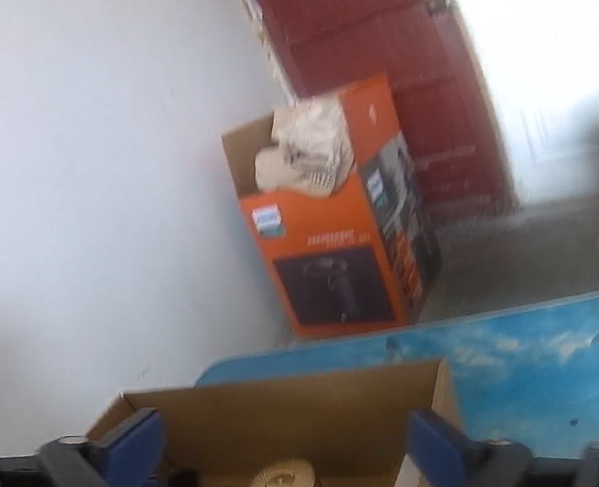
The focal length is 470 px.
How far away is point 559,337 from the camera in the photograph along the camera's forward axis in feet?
1.376

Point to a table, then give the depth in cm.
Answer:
[567, 352], 39.4 cm

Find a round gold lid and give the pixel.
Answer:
(283, 482)

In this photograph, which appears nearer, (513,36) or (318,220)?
(318,220)

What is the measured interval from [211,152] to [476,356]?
48.57 inches

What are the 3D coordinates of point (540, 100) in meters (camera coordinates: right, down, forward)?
(0.920, -0.571, 1.629)

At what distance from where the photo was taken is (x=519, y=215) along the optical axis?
179.4 centimetres

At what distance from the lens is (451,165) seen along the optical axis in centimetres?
188.2

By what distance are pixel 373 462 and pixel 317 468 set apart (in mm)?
51

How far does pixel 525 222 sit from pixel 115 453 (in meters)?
1.877

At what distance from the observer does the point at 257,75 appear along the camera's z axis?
1.855 meters

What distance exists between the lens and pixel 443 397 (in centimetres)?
26.1

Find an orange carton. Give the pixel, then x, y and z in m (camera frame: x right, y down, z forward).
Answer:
(336,250), at (0.105, 0.018, 1.358)

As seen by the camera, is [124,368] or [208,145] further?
[208,145]

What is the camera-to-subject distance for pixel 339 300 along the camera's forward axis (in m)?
1.442

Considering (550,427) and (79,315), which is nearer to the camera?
(550,427)

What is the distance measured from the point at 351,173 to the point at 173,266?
0.535m

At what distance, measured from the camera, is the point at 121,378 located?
3.436ft

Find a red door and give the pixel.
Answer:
[355,25]

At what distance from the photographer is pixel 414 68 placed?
5.837 ft

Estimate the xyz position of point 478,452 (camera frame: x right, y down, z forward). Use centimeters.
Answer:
(3.8, 4.3, 8.9)
